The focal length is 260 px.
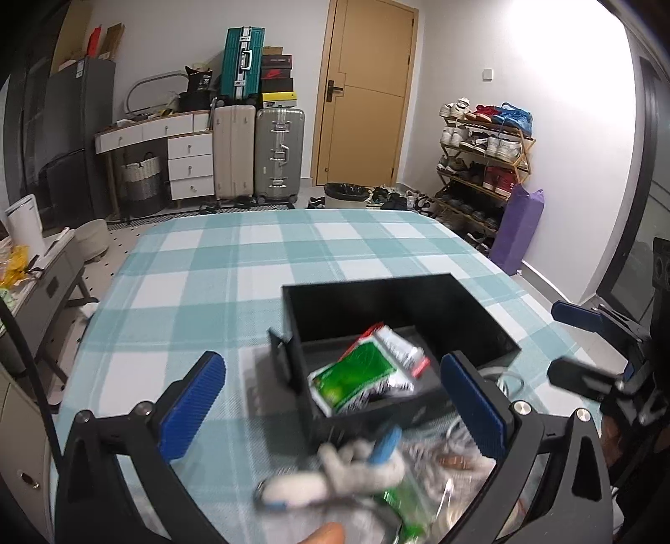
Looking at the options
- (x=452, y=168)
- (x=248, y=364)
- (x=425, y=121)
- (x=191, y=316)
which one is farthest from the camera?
(x=425, y=121)

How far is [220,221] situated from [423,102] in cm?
248.3

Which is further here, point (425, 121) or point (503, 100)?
point (425, 121)

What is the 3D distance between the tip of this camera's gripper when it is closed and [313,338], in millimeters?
122

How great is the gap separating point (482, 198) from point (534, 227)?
0.451 meters

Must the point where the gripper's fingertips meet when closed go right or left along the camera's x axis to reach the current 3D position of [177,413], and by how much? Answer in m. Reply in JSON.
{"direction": "left", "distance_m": 0.050}

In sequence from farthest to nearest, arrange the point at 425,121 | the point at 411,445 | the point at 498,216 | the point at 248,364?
the point at 425,121 > the point at 498,216 > the point at 248,364 > the point at 411,445

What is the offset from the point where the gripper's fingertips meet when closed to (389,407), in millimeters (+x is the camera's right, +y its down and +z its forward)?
(32, 40, 2)

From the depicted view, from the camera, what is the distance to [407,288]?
0.809 ft

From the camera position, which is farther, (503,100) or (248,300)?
(503,100)

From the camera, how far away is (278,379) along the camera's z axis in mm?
214

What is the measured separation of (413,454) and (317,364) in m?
0.121

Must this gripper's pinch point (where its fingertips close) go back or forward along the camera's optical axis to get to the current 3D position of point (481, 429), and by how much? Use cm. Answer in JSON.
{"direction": "back", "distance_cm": 6.5}

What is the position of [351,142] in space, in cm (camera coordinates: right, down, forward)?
(17.8, -132.6, 226.2)

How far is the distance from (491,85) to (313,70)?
4.908ft

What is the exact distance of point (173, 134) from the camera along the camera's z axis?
52.41 inches

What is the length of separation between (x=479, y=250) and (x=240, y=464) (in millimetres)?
1705

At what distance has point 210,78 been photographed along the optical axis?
124.9 cm

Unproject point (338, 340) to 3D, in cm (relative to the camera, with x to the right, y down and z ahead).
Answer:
(0.5, 6.3, 25.7)

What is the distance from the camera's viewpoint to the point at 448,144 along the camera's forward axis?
149.1 centimetres

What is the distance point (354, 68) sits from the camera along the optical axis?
179.4cm

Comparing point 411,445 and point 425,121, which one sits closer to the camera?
point 411,445

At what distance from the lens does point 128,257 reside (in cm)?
33.8

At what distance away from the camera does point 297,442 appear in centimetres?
16.6

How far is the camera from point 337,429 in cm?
13.3

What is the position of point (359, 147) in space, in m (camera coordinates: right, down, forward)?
(0.252, -1.298, 2.314)

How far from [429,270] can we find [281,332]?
26.9cm
